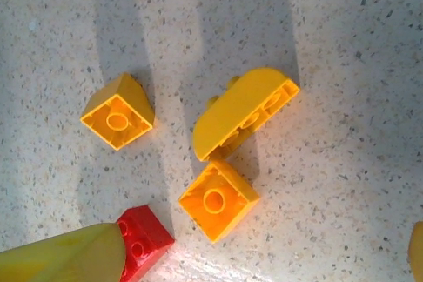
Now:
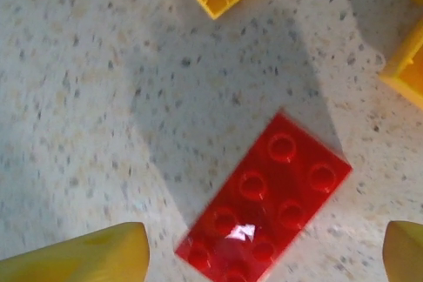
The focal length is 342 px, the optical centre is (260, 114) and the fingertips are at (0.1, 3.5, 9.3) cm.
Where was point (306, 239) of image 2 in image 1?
out of view
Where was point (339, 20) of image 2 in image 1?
[183, 160]
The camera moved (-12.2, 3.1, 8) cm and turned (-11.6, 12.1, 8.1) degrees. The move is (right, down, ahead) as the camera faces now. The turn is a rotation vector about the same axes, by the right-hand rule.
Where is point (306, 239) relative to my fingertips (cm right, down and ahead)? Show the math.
Match in image 1: out of view, so can't triangulate
Depth ≈ 13.6 cm
Right of the camera = (x − centre x) × depth / focal length = (306 − 260) × 13.6 / 342 = 1.8 cm
Down from the camera = (y − centre y) × depth / focal length = (239 − 114) × 13.6 / 342 = 5.0 cm
Offset = (right, down, depth) − fingertips = (1.8, 5.0, 13.6) − (0.1, 3.5, 9.3) = (1.7, 1.5, 4.3) cm
Between the fingers? no
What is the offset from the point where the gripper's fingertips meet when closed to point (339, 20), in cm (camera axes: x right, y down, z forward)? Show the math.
Match in image 1: (183, 160)
Lens distortion: small
Without the rotation = (183, 160) rotated by (11.6, -12.1, -8.1) degrees = (106, 108)
Parallax in x = 106 − 339 = -233 px
Pixels from centre = 106 − 260 = -154 px
Depth = (focal length × move right − pixels from centre × move ahead) / parallax = (342 × (-12.2) − (-154) × 8) / (-233) = (-4172.4 − (-1232)) / (-233) = -2940.4 / (-233) = 12.6 cm
Right of the camera = (x − centre x) × depth / focal length = (339 − 260) × 12.6 / 342 = 2.9 cm
Down from the camera = (y − centre y) × depth / focal length = (20 − 114) × 12.6 / 342 = -3.5 cm
Offset = (right, down, depth) − fingertips = (2.9, -3.5, 12.6) − (0.1, 3.5, 9.3) = (2.8, -7.0, 3.3) cm
Between the fingers? no
